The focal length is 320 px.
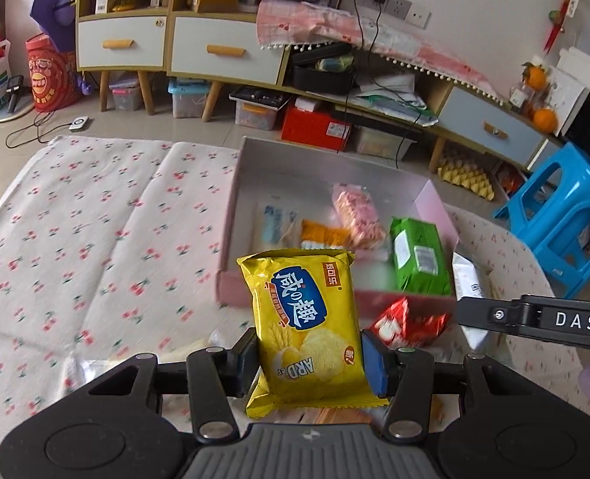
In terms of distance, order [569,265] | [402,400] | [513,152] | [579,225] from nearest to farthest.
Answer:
[402,400], [569,265], [579,225], [513,152]

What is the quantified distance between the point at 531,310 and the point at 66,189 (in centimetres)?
43.3

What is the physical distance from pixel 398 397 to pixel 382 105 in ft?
3.384

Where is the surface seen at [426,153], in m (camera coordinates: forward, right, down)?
(1.243, 0.550, -0.370)

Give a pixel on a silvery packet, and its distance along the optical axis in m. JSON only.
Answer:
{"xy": [468, 279], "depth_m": 0.186}

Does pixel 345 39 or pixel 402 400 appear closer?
pixel 402 400

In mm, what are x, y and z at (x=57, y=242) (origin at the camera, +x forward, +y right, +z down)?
(258, -240, -1)

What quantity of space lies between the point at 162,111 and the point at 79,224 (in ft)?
3.182

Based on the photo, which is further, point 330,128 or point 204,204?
point 330,128

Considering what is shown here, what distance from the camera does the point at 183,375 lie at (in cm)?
8.9

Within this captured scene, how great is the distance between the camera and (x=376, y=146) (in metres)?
1.112

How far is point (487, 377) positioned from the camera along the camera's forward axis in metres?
0.077

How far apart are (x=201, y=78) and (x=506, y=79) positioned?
1.215 metres

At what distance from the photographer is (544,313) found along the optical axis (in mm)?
106

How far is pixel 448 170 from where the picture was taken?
3.806ft

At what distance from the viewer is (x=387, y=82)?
946mm

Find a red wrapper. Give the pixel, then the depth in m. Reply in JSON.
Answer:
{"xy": [408, 324], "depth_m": 0.245}

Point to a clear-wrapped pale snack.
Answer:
[188,348]

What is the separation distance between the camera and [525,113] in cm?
92.9

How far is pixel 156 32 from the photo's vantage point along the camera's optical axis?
0.799 meters
